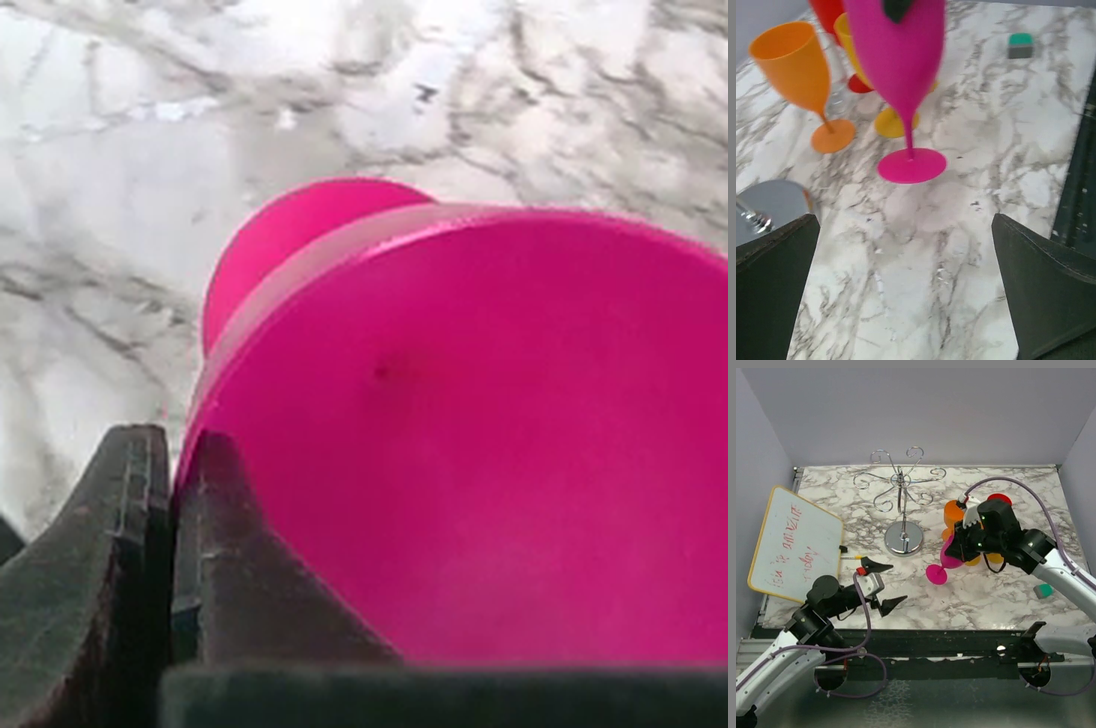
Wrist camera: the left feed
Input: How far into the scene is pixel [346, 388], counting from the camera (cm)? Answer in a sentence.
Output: The distance from the camera to pixel [346, 388] comes out to 17.4 cm.
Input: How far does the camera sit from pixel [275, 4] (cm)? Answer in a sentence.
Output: The distance from the camera to pixel [275, 4] is 37.8 cm.
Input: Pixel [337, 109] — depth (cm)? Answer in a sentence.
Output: The depth of pixel [337, 109] is 37.4 cm.
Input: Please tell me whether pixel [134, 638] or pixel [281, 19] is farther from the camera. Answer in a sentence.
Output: Of pixel [134, 638] and pixel [281, 19], the one with the larger depth is pixel [281, 19].
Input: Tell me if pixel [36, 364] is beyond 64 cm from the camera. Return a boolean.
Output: false
